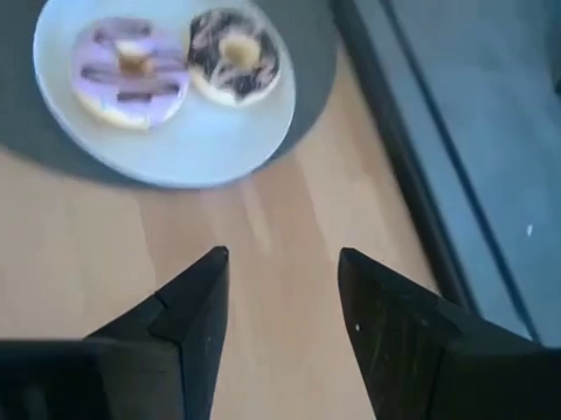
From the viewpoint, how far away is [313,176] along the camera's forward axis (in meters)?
0.339

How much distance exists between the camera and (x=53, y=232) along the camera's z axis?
0.237 meters

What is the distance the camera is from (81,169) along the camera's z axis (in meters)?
0.254

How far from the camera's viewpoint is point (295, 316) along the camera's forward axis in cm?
29.3

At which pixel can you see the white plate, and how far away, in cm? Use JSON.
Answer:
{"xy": [182, 153], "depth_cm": 28.0}

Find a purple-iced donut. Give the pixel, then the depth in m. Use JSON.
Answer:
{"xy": [129, 70], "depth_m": 0.256}

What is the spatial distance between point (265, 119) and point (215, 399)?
0.214 metres

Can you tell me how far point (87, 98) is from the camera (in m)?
0.243

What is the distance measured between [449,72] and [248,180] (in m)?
2.049

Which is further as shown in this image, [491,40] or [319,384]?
[491,40]

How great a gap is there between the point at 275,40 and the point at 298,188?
0.130 metres

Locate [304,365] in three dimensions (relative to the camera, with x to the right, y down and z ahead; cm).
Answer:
(1.7, 11.7, 28.5)

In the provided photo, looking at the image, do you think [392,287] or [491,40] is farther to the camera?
[491,40]

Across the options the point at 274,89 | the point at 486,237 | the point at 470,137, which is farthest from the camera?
the point at 470,137

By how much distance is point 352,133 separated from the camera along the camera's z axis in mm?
373

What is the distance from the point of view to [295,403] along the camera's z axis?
274 millimetres

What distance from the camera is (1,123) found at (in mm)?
240

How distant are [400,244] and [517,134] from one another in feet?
6.986

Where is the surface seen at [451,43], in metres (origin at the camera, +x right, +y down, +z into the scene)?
(0.920, -0.901, 2.108)
